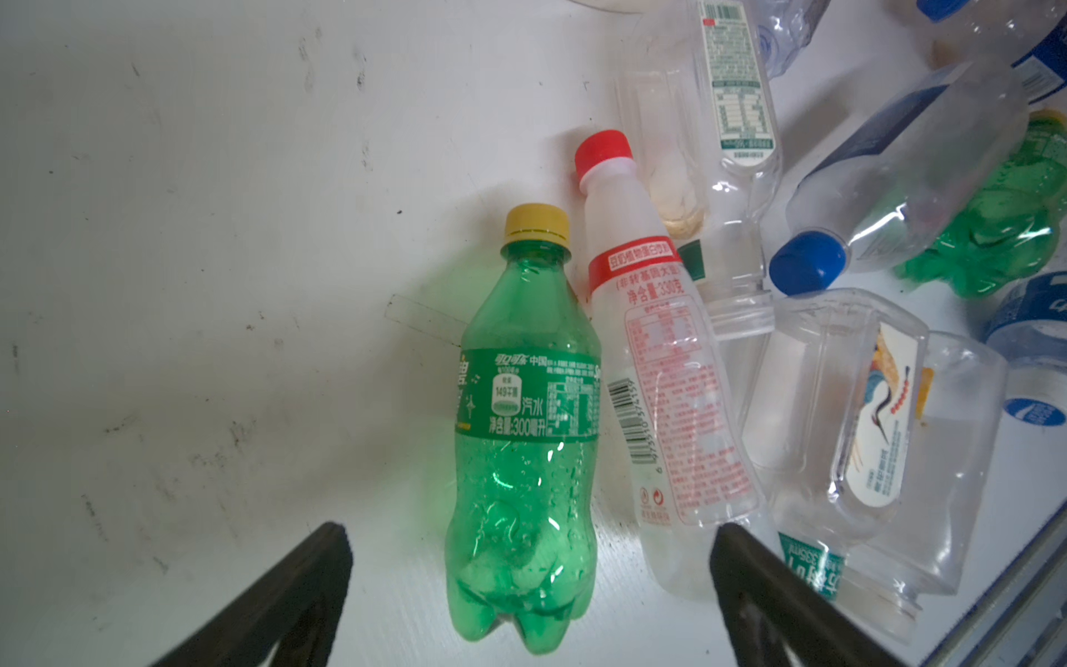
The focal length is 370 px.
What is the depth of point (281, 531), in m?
0.161
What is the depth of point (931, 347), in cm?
20.0
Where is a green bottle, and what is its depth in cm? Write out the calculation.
Location: (520, 543)
Edge pixels: (455, 424), (598, 432)
Size in pixels = √((598 - 455)² + (432 - 424)²) = 143 px
Actual size ≈ 5.5 cm
Depth = focal length · actual size / size in pixels = 370 · 5.5 / 143 = 14.2 cm
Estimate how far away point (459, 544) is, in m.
0.137
